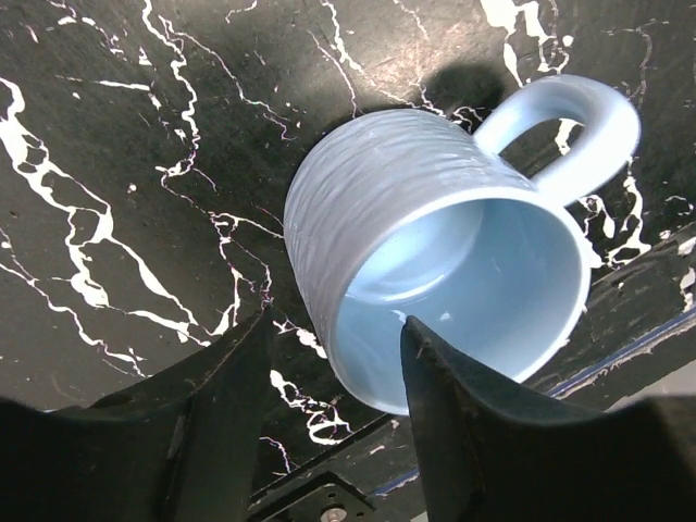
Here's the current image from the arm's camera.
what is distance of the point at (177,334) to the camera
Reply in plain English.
Maybe 8.8 in.
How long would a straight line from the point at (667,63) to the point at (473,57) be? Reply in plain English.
Approximately 3.9 in.
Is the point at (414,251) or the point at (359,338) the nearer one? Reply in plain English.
That's the point at (359,338).
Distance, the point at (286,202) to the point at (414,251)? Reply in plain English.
2.7 in
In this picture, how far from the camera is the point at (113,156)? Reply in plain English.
Somewhere near 6.8 in.
